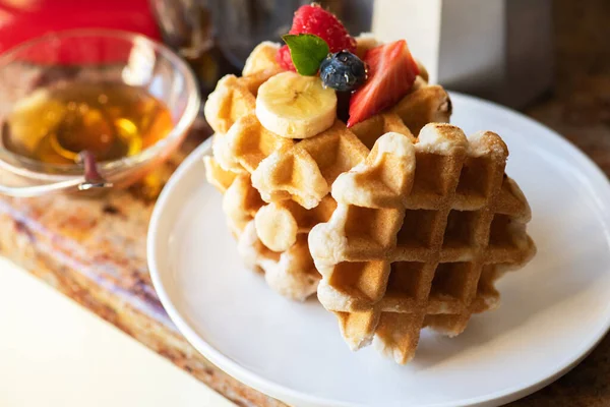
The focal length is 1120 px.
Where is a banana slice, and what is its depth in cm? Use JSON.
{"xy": [296, 106], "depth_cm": 42.9}
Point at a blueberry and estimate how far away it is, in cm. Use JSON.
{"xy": [343, 71], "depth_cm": 42.5}
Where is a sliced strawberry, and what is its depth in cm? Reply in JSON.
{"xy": [383, 80], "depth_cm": 43.3}
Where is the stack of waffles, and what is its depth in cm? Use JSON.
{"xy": [369, 209], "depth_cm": 40.5}
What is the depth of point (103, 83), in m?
0.584
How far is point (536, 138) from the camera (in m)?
0.519
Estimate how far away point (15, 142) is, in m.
0.544
